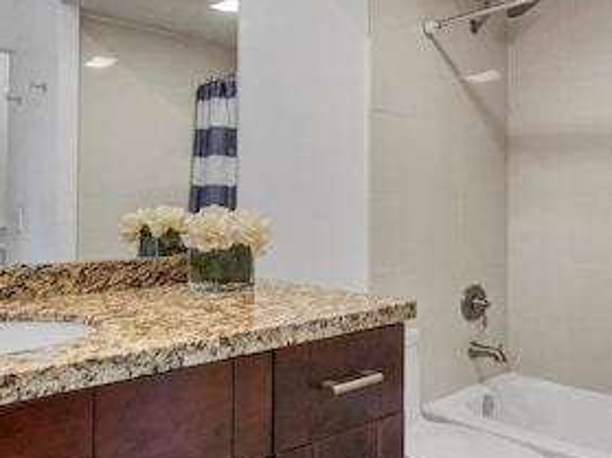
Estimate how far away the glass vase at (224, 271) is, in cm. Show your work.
Edges: (188, 268), (254, 268)
True size: about 15.5 cm
Size in pixels = 254 - 188 = 66 px
Focal length: about 600 px
Distance from the camera = focal length * true size / size in pixels = 600 * 15.5 / 66 = 140.9 cm
